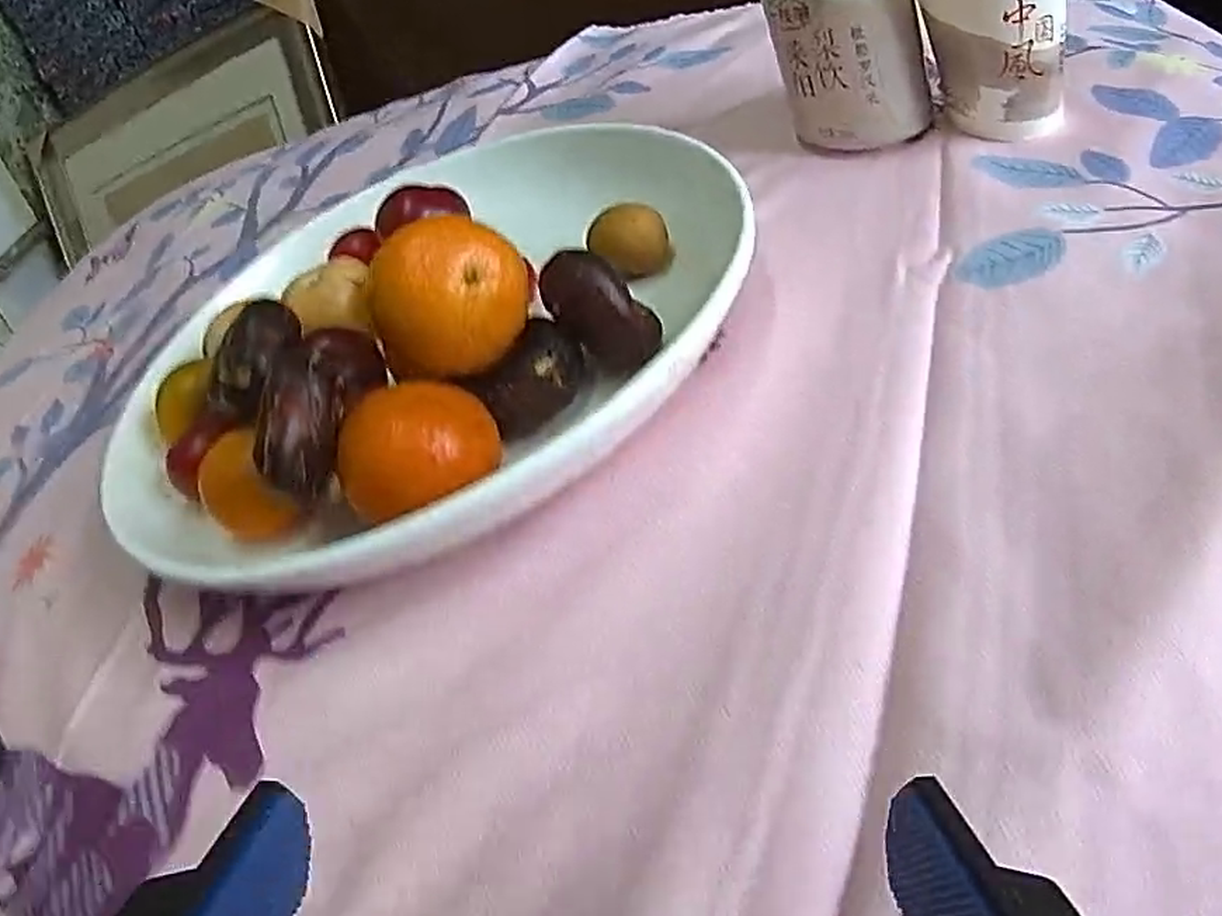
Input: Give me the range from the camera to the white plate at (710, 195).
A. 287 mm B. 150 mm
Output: A
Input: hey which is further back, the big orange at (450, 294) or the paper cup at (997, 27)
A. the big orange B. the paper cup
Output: B
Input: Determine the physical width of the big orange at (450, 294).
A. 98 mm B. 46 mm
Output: B
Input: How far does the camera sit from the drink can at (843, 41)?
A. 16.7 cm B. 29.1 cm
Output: B
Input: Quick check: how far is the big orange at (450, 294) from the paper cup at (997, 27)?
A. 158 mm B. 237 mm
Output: B
